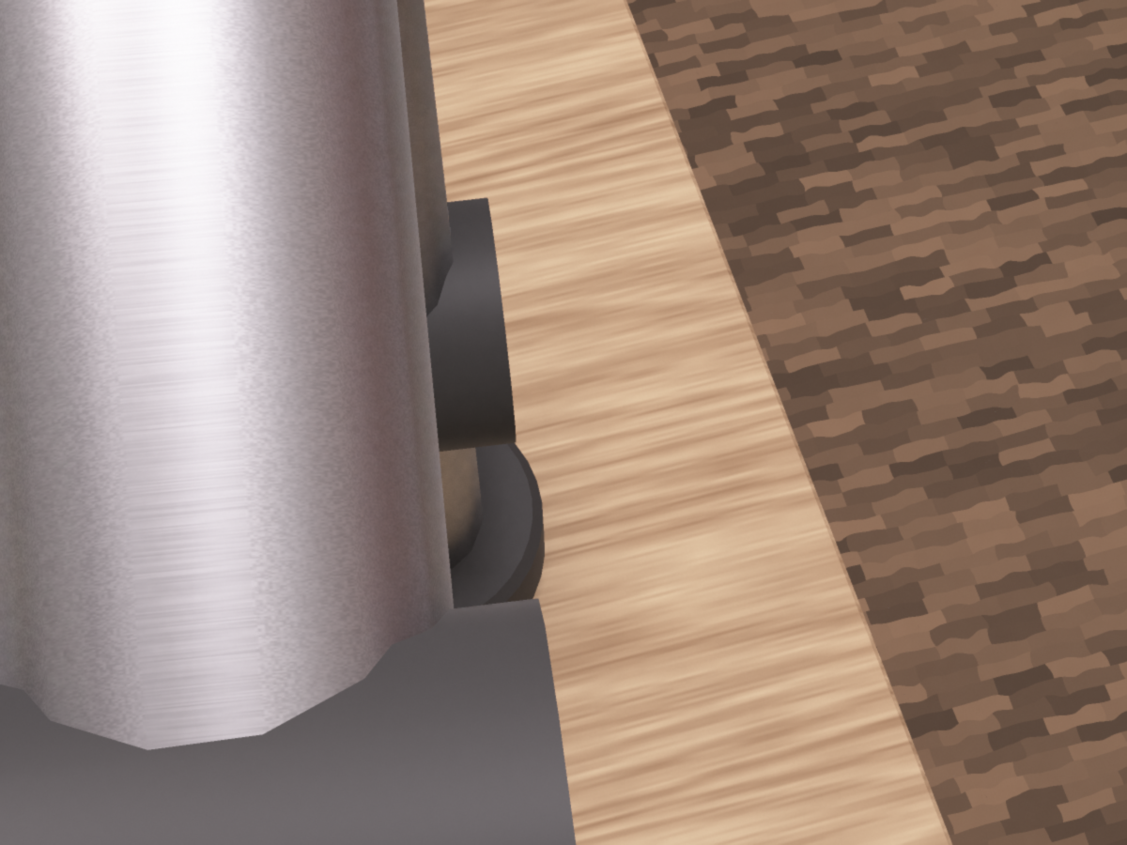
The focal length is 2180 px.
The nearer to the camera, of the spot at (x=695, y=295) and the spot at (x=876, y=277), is the spot at (x=695, y=295).
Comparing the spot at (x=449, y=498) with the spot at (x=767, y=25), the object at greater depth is the spot at (x=767, y=25).
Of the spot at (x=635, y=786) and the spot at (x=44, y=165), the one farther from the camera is the spot at (x=635, y=786).
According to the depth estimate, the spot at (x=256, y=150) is 303 millimetres from the camera.
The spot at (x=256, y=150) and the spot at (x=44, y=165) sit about 30 millimetres from each other.
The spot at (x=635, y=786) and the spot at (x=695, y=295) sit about 235 millimetres from each other.
